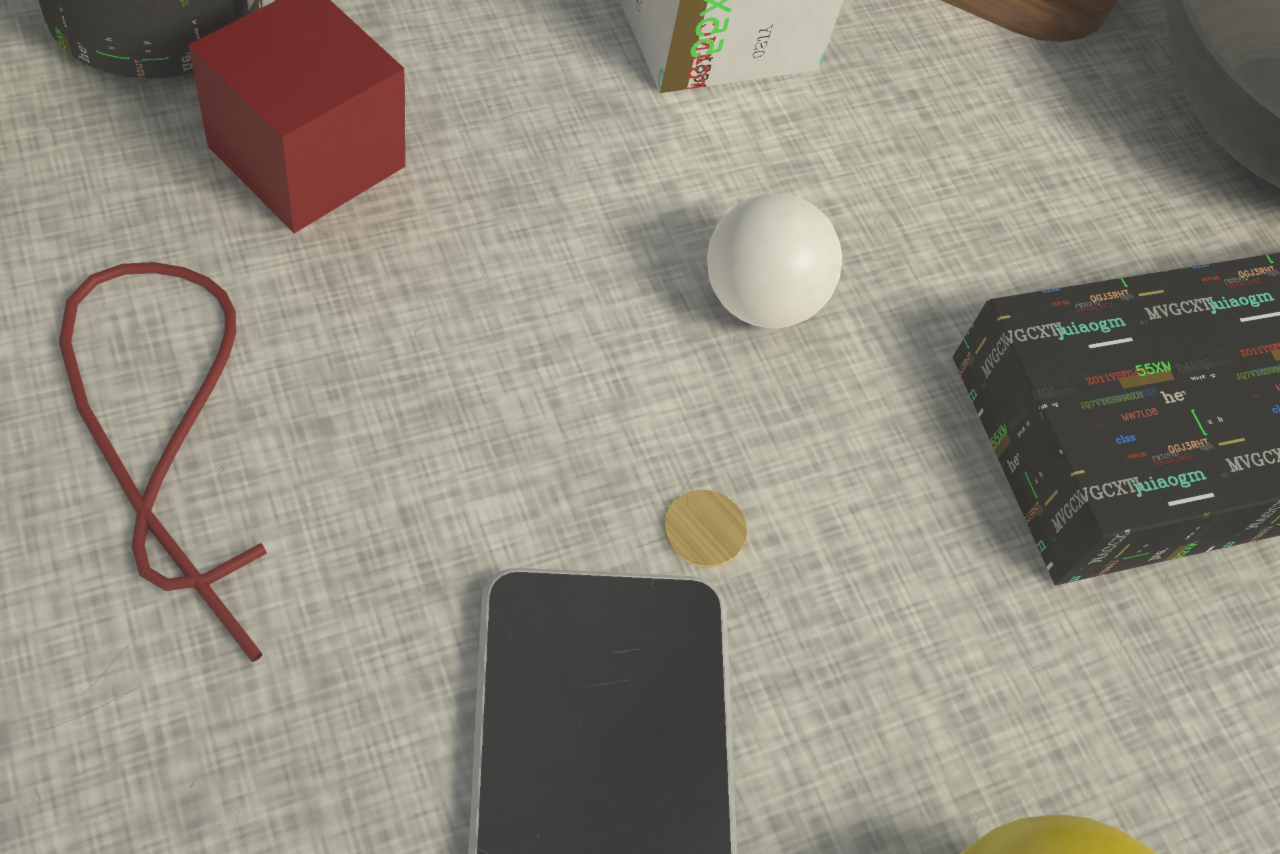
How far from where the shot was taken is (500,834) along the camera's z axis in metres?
0.350

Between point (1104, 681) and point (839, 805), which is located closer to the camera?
point (839, 805)

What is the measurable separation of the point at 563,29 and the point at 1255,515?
29.0 cm

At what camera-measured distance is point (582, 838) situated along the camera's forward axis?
1.157 ft

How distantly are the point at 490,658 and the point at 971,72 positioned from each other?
30.1cm

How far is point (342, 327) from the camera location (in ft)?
1.409

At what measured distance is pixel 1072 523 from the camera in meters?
0.403

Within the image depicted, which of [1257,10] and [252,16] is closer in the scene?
[252,16]

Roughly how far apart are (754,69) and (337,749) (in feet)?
0.932

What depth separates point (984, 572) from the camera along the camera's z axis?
0.418 m

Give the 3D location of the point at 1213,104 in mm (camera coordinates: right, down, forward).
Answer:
(200, -112, 480)

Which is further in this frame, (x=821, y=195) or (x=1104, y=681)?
(x=821, y=195)

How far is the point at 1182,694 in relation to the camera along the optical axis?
1.334 ft

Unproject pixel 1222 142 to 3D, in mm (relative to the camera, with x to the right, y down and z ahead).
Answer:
(211, -103, 498)

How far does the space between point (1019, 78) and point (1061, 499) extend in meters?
0.199

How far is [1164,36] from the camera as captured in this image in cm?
55.3

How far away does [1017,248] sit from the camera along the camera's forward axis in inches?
19.10
